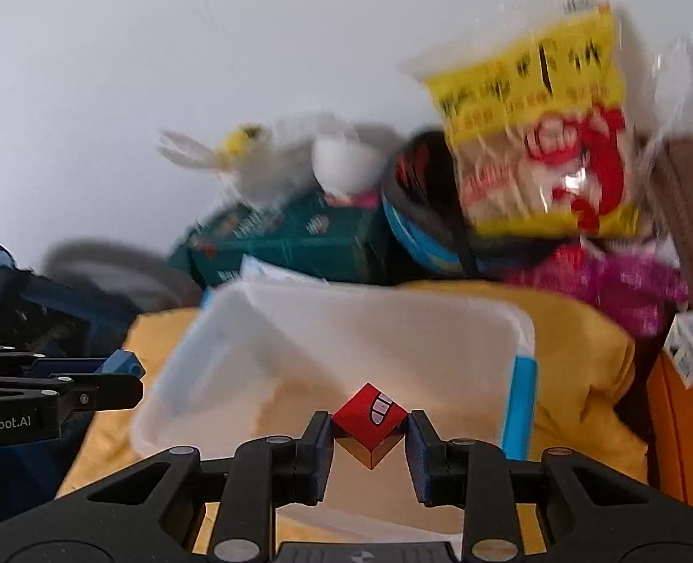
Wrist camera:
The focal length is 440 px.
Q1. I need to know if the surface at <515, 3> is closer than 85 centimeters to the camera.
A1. yes

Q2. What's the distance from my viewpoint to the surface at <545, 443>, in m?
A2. 0.340 meters

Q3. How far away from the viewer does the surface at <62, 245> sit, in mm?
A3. 983 millimeters

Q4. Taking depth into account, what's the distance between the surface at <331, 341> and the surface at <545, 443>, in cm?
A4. 21.5 centimeters

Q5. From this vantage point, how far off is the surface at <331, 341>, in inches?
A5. 15.5 inches

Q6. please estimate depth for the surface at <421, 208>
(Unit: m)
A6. 0.461 meters

